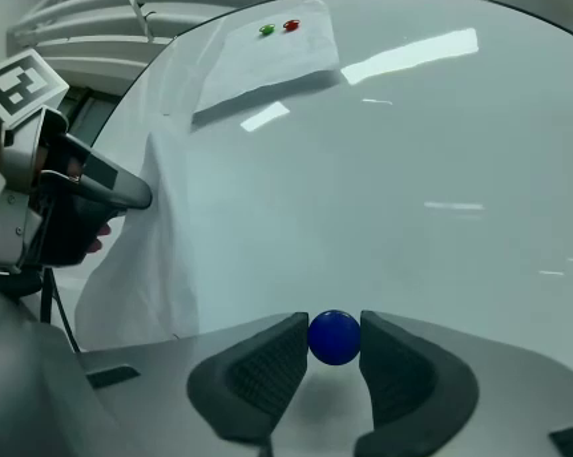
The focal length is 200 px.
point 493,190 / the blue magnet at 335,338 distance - 14.9 cm
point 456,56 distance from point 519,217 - 20.1 cm
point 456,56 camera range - 12.7 cm
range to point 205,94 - 24.8 cm
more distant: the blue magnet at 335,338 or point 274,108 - Point 274,108
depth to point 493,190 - 9.4 cm
